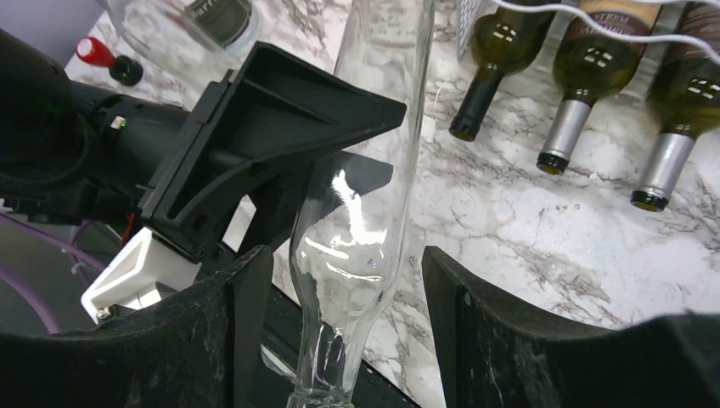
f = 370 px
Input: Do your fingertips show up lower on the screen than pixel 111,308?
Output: no
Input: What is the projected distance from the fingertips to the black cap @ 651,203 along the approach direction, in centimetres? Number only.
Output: 13.3
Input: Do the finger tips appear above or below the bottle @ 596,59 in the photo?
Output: below
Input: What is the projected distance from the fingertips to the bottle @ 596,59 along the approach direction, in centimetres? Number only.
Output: 24.4
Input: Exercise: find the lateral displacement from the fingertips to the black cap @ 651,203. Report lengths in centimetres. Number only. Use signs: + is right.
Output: +26.9
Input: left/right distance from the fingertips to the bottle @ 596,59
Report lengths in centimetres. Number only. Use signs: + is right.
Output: +22.6
